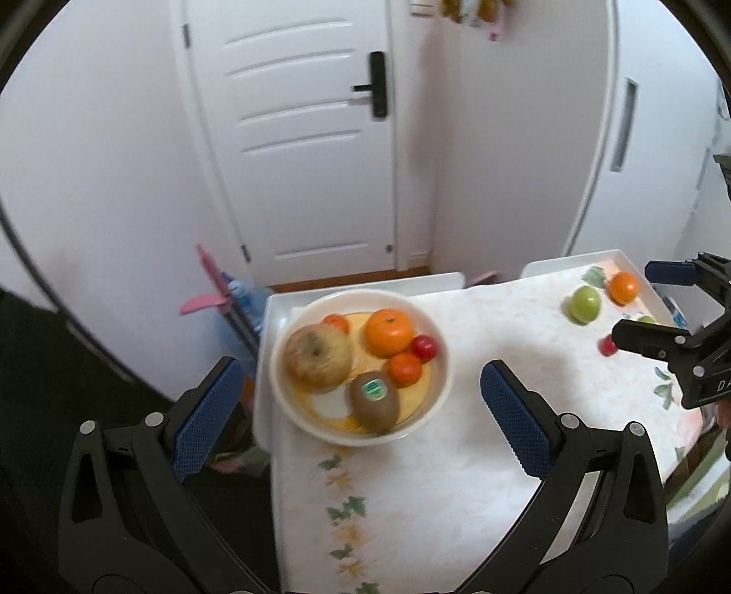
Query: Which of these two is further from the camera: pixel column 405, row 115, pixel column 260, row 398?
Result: pixel column 405, row 115
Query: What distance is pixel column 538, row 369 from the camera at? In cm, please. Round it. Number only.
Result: 29
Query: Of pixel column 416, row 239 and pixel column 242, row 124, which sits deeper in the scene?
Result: pixel column 416, row 239
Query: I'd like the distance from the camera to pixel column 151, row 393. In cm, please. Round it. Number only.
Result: 35
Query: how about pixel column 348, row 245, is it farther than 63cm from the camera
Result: yes
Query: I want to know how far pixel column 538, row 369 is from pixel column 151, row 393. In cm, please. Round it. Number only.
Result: 59
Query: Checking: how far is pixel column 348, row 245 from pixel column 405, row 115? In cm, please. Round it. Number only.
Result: 67
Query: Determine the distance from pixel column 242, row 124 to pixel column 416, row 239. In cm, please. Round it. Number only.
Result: 98
